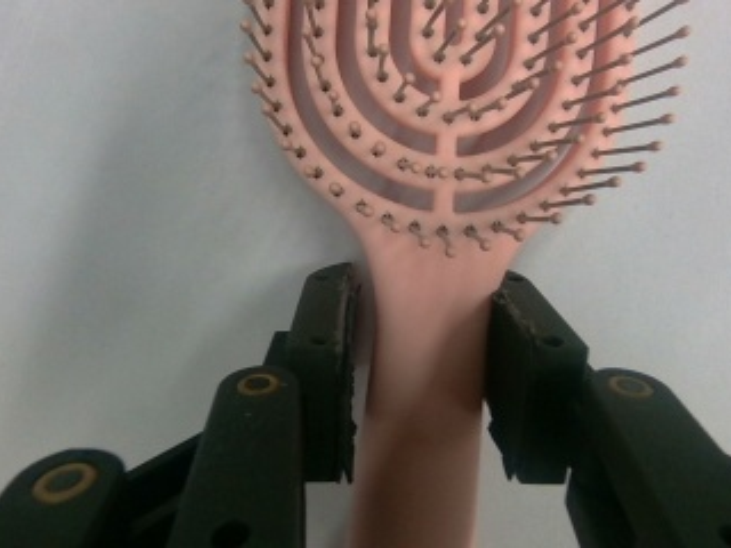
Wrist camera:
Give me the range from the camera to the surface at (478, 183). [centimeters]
7.7

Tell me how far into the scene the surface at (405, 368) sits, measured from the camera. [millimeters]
83

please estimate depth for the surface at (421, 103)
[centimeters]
7.7

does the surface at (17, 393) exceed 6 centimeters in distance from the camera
yep

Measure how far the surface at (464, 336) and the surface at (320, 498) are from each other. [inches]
1.9

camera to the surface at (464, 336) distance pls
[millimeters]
83

